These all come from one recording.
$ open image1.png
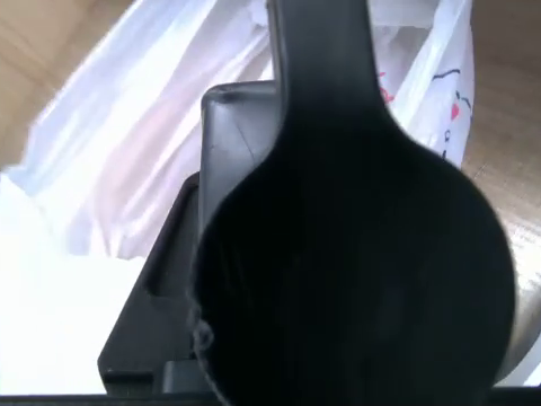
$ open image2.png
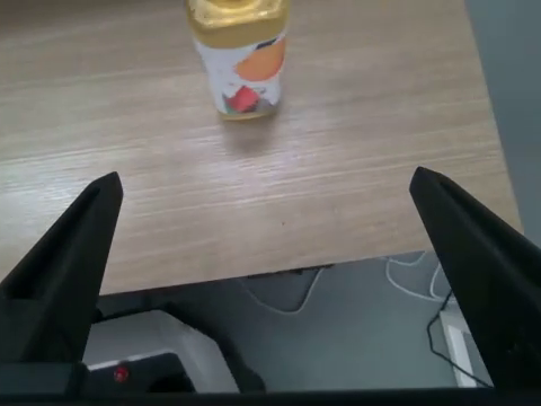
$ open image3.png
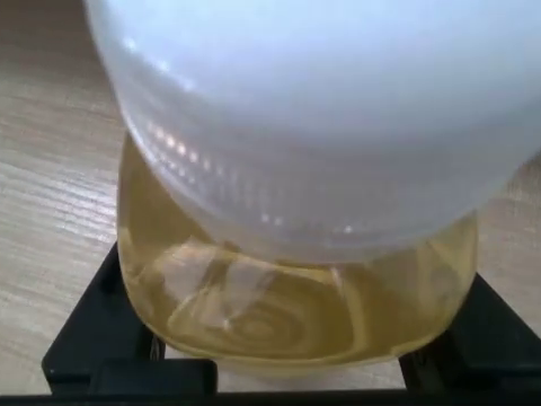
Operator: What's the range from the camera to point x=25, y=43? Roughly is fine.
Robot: The depth is 26 centimeters.
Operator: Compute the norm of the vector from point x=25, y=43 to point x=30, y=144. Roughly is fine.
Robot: approx 9 centimeters
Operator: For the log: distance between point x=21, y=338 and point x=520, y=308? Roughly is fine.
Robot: They're about 25 centimeters apart.
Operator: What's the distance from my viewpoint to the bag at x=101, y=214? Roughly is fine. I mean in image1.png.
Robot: 26 centimeters from the camera.
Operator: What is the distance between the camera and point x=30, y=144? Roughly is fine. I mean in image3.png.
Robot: Maybe 22 centimeters.
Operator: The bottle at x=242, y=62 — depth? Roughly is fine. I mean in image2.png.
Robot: Somewhere near 24 centimeters.
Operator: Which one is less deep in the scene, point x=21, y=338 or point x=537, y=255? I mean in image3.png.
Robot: Looks like point x=21, y=338.
